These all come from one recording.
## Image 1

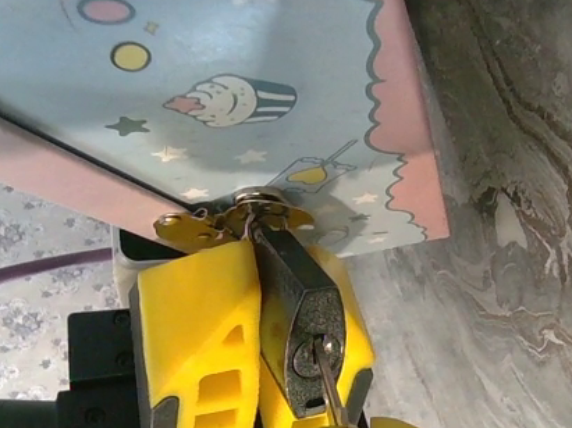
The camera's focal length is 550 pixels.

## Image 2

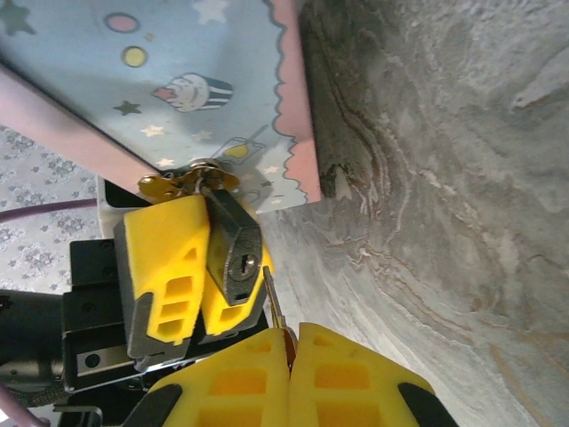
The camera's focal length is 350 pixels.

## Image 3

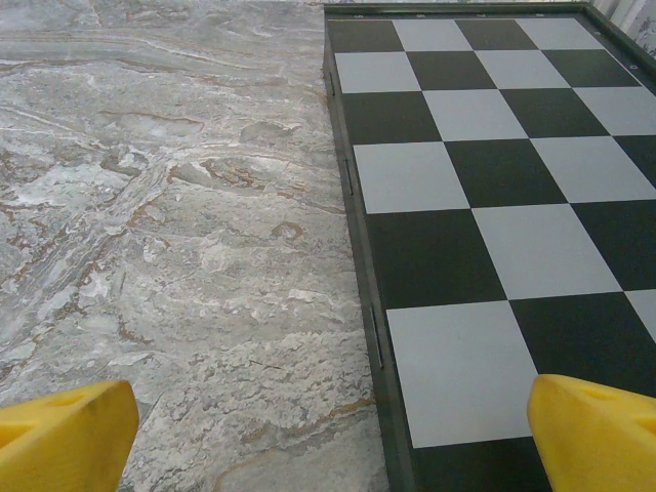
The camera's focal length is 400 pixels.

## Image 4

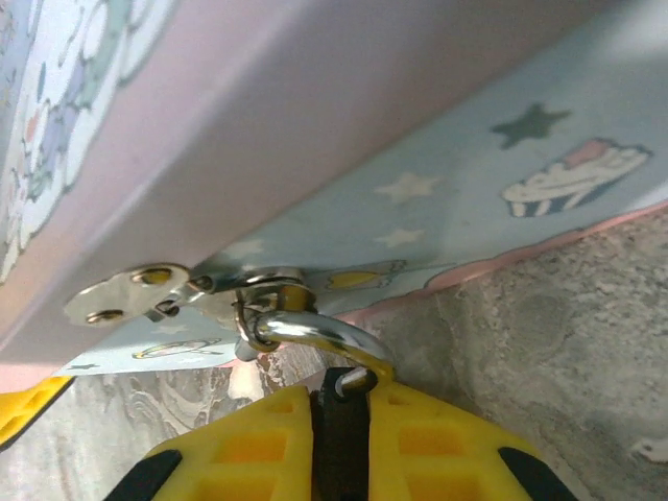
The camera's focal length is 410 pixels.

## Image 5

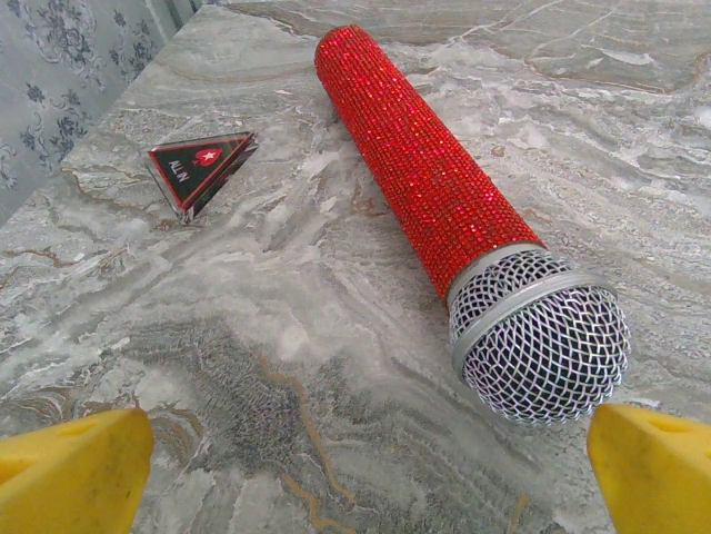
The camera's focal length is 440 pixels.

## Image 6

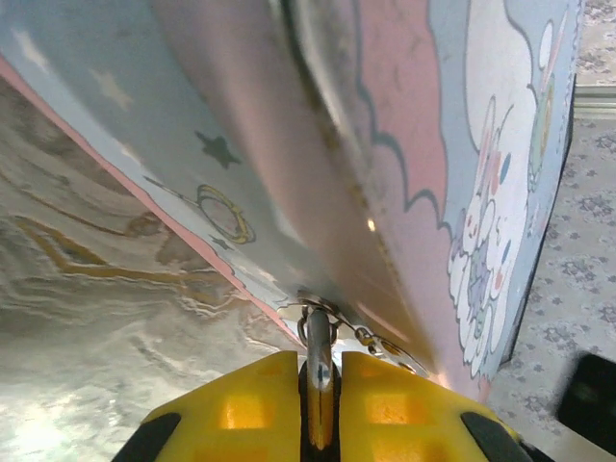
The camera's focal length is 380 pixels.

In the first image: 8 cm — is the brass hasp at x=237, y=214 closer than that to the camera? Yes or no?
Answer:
No.
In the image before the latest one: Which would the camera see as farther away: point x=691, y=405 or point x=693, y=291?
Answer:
Point x=693, y=291.
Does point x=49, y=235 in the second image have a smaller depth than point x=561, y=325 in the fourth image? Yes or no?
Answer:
No.
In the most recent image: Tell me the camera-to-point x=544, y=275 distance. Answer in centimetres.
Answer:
64.2 cm.
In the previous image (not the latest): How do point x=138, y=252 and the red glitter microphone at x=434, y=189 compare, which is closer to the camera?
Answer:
The red glitter microphone at x=434, y=189.
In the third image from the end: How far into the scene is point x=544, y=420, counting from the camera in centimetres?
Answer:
7.5 cm.
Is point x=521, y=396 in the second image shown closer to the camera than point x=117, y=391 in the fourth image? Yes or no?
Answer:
Yes.
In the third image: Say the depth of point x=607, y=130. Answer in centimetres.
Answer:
18.4 cm.
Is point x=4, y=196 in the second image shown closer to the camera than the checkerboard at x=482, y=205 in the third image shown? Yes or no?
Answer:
No.
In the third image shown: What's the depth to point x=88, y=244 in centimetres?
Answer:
18.6 cm.
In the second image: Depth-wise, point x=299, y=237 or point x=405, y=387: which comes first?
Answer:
Point x=405, y=387.
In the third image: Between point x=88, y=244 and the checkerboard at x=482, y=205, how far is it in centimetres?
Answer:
17.5 cm.
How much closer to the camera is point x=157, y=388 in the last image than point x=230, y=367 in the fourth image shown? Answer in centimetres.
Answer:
3.4 cm.
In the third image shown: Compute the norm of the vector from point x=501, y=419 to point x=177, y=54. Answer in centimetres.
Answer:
30.8 cm.
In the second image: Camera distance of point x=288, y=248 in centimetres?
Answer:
35.5 cm.
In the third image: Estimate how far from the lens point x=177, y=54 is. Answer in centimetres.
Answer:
29.2 cm.
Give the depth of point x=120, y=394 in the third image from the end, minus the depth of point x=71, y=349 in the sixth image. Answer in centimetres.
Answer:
12.2 cm.
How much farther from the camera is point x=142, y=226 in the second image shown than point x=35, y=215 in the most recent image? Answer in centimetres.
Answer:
4.6 cm.
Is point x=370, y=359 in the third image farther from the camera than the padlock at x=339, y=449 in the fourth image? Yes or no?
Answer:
Yes.
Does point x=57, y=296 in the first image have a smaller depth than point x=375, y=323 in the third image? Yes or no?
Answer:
No.
